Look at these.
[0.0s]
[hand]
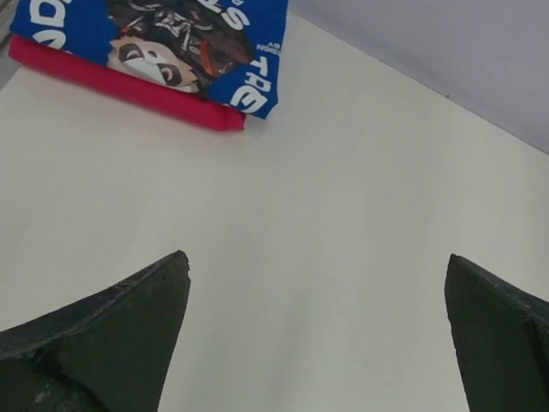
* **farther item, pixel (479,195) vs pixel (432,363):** pixel (479,195)
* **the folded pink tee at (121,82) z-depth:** 44.4 centimeters
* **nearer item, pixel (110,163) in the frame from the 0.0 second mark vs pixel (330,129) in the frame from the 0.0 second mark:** pixel (110,163) in the frame from the 0.0 second mark
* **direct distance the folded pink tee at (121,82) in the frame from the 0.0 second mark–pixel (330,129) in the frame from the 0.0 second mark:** 24.2 centimeters
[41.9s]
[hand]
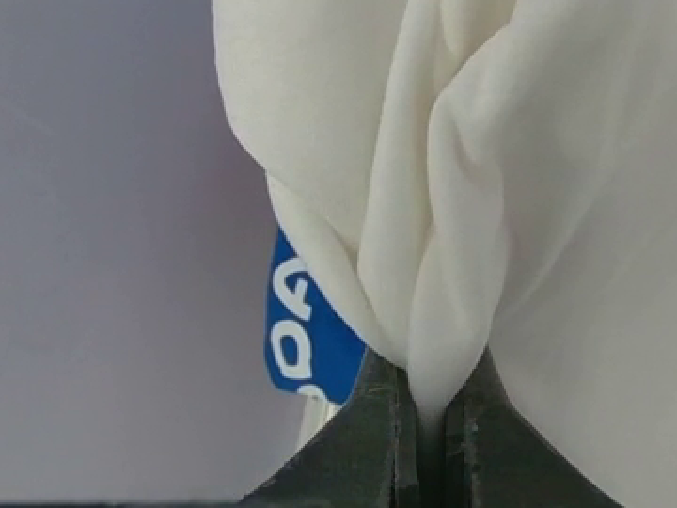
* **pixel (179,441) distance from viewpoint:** 48.9 centimeters
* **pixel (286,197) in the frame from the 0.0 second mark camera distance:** 48.8 centimeters
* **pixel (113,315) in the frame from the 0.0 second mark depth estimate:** 9.7 centimeters
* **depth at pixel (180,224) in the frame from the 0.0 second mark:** 43.4 centimeters
